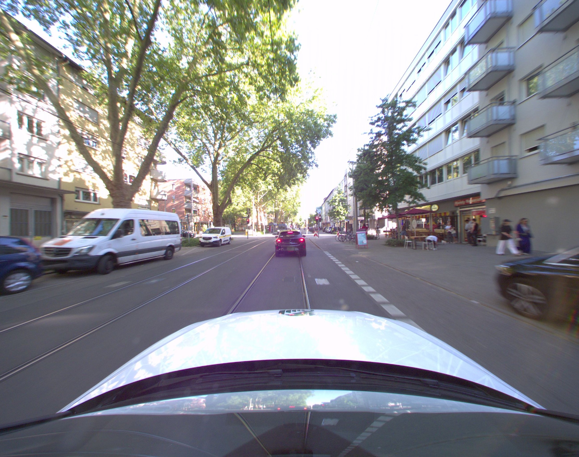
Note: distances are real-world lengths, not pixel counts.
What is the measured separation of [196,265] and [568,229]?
16002 mm

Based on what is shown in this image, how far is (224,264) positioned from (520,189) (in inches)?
593

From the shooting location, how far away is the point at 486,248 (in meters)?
12.2

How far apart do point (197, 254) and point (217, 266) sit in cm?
557

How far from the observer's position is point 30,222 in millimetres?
16637

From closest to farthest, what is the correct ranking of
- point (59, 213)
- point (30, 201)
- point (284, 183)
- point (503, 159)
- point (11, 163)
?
point (503, 159), point (11, 163), point (30, 201), point (59, 213), point (284, 183)

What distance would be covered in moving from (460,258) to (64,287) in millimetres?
14235

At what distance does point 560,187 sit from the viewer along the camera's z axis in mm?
9513

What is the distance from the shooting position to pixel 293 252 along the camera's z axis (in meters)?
13.5

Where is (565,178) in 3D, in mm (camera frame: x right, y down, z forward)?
(11441, -2030, 9133)

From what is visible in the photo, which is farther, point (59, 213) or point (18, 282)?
point (59, 213)

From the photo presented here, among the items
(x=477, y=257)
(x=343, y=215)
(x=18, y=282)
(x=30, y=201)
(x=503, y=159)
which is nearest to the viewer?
(x=18, y=282)

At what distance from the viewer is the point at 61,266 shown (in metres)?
7.27

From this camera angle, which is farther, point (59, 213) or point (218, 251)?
point (59, 213)

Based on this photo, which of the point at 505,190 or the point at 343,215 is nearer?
the point at 505,190

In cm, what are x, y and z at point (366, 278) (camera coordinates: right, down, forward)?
(218, 152, 649)

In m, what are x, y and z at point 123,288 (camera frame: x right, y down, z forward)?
(-4.64, 1.64, 5.90)

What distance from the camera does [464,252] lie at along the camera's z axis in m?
11.0

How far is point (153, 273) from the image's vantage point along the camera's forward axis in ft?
25.7

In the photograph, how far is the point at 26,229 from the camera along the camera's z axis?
16.4 m

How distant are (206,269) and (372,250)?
9.78 metres

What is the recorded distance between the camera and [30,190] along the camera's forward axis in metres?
16.0

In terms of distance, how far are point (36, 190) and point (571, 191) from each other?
31857 mm
